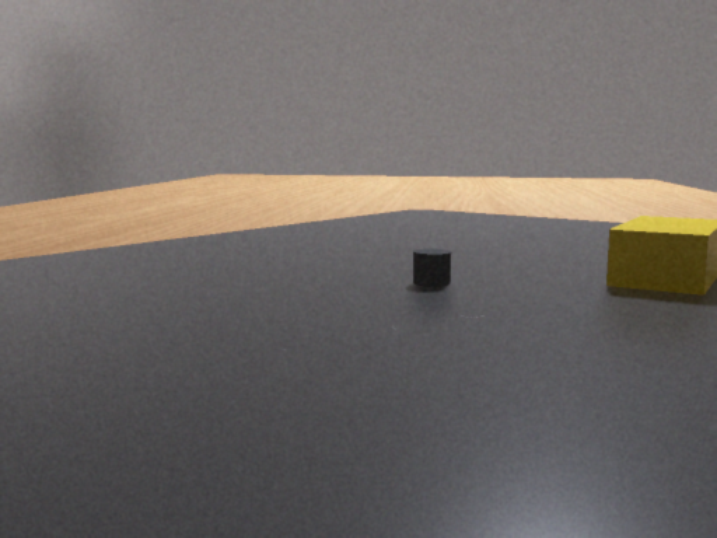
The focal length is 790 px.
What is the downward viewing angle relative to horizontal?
9°
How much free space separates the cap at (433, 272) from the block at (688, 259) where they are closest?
6.2 cm
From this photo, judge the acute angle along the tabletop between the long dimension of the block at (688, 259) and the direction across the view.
60°
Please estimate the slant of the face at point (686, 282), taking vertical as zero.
0°
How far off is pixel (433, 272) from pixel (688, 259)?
9.7 cm
